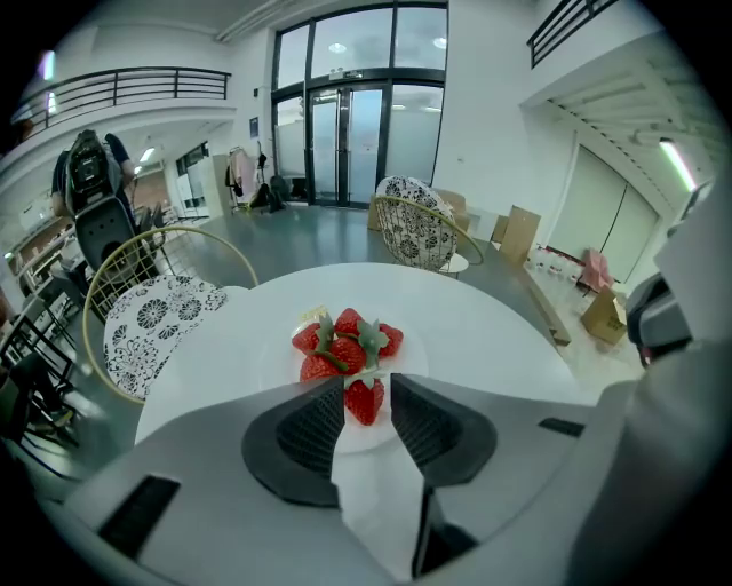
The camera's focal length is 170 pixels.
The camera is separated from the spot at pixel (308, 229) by 257 centimetres.
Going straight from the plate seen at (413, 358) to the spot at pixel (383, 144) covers 360 centimetres.
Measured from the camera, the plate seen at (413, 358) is 15 centimetres away.
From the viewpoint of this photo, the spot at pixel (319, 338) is 13 centimetres away.
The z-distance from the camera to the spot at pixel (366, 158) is 278 centimetres.
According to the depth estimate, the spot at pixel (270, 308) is 20 centimetres from the camera.
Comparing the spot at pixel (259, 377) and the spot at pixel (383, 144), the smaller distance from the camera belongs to the spot at pixel (259, 377).
